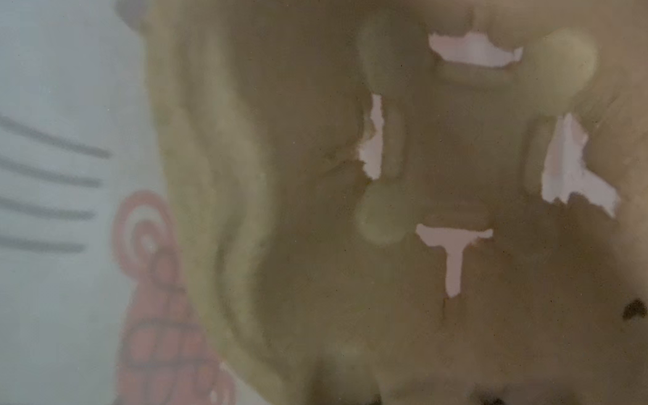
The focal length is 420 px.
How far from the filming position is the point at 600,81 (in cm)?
7.2

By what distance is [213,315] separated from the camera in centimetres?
9.5

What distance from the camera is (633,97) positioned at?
0.219 ft

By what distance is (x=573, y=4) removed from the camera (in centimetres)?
5.9

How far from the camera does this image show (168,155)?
0.087m

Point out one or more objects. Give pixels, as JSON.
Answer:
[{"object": "pulp carrier", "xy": [476, 162]}]
